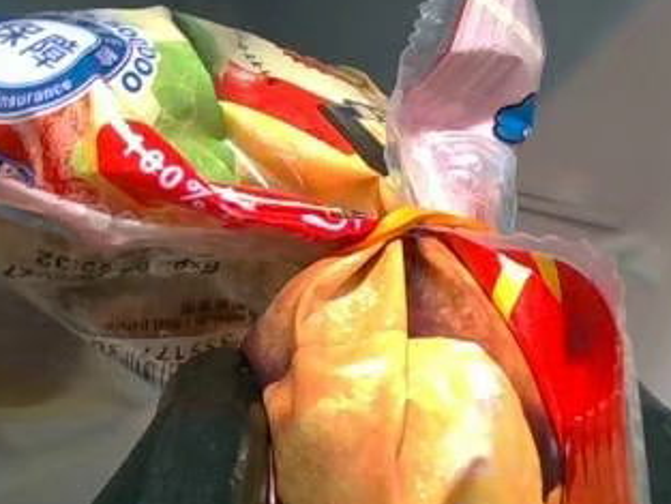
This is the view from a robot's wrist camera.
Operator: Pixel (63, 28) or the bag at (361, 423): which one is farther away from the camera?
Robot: Pixel (63, 28).
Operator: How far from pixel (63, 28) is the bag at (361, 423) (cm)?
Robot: roughly 5.8 cm
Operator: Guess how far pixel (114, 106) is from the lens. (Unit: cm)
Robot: Around 9.2 cm.
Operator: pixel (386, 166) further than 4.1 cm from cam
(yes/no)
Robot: yes
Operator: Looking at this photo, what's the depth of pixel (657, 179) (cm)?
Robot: I'd estimate 31.8 cm.
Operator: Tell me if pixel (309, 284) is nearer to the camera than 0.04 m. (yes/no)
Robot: no
